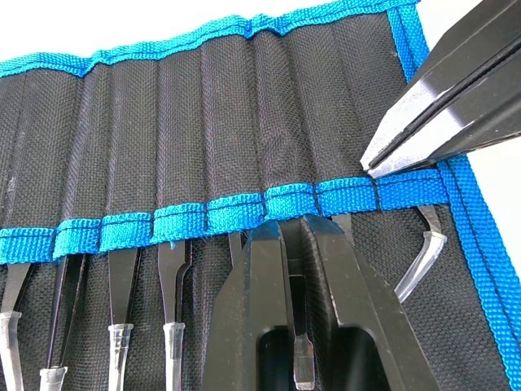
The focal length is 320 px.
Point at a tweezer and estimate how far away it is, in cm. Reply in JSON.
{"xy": [458, 107], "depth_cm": 8.4}
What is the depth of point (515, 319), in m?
0.087
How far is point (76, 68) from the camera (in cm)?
13.6
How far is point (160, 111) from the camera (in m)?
0.126
